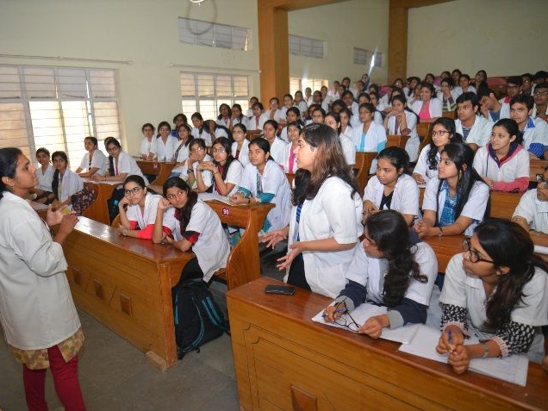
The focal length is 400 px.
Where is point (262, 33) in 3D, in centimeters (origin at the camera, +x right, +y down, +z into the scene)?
(-28, -411, 958)

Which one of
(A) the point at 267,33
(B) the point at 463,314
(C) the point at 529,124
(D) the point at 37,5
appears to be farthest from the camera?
(A) the point at 267,33

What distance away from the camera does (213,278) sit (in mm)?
2970

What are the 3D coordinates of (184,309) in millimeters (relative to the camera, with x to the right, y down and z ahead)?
(-574, 671, 2583)

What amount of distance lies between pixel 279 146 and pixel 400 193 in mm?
3142

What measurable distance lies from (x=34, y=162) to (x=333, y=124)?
4.98m

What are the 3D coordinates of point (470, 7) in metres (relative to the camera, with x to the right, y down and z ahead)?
(5.77, -5.84, 11.87)

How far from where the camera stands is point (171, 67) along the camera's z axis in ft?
26.3

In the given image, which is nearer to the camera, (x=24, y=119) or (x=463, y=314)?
(x=463, y=314)

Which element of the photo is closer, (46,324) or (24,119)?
(46,324)

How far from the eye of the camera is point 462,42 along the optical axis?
40.0 ft

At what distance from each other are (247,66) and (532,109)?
6526mm

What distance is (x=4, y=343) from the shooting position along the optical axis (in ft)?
9.71

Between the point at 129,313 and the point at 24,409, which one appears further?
the point at 129,313

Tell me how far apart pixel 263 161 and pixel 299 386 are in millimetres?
2255

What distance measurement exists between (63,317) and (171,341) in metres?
0.89

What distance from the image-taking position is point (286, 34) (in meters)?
9.68

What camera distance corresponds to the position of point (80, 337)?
1897mm

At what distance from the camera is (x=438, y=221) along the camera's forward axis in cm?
261

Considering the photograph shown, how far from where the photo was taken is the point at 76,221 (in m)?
1.92

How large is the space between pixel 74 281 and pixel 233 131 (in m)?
2.76

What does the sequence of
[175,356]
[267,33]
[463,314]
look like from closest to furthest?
[463,314], [175,356], [267,33]

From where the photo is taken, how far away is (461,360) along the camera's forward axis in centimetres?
122
